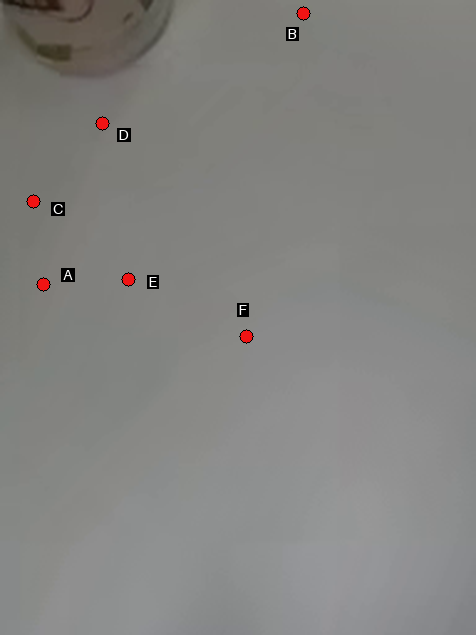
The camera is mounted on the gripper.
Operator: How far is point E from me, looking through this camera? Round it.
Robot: about 37 centimetres
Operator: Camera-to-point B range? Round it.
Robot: about 40 centimetres
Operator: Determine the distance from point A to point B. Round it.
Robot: about 15 centimetres
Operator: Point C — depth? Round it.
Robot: about 39 centimetres
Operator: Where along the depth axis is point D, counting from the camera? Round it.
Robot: about 39 centimetres
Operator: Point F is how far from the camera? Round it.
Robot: about 36 centimetres
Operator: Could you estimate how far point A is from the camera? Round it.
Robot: about 37 centimetres
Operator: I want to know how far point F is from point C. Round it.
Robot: about 10 centimetres
